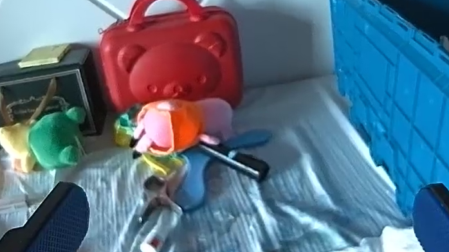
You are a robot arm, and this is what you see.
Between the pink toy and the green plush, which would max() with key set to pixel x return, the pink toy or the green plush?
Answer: the pink toy
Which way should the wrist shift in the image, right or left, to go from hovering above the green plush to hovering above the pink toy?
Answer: right
